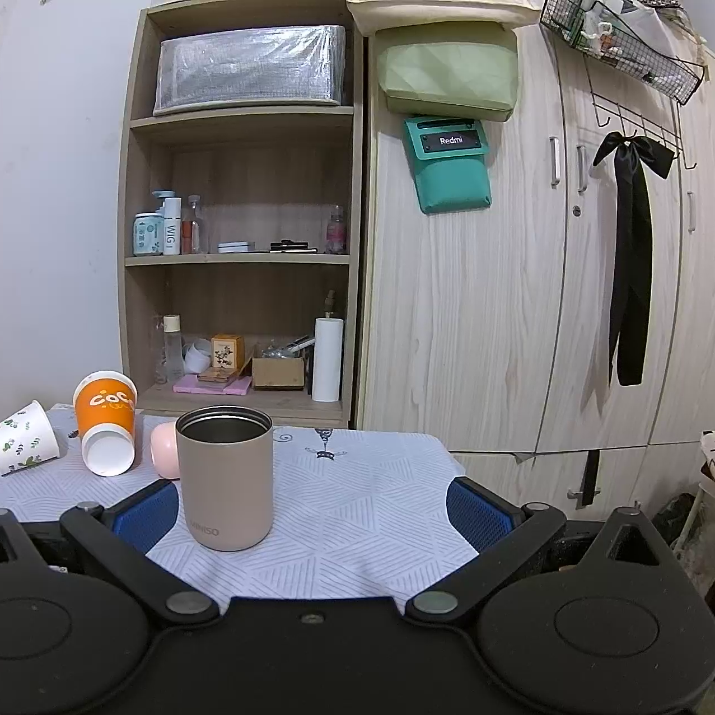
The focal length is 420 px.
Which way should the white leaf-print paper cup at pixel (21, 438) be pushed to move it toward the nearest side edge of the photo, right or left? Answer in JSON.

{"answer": "left"}

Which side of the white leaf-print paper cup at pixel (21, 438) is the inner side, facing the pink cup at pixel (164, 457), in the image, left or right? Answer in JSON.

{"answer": "right"}

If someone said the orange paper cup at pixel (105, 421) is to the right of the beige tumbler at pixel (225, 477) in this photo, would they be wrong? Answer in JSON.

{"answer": "yes"}

